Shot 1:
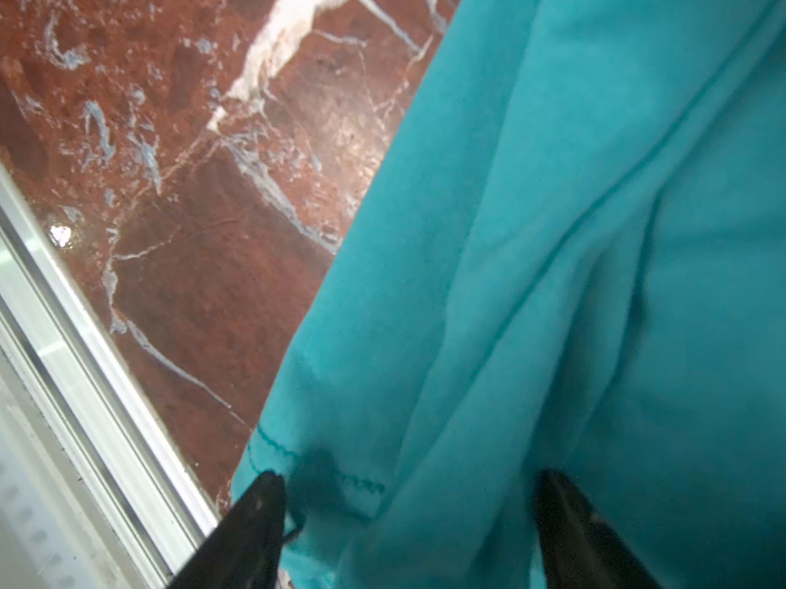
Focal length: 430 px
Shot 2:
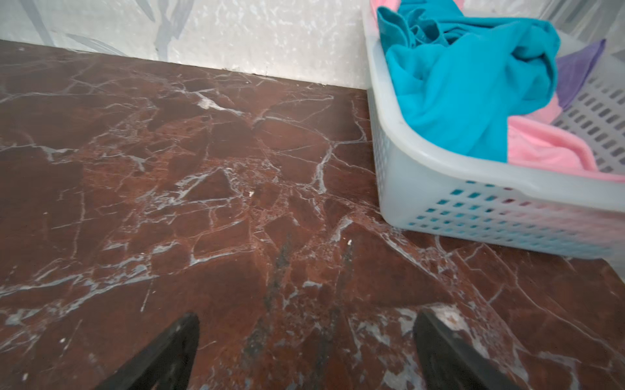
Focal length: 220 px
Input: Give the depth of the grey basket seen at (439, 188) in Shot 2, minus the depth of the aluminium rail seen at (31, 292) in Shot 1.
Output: -2.1cm.
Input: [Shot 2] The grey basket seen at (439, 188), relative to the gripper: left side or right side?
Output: Right.
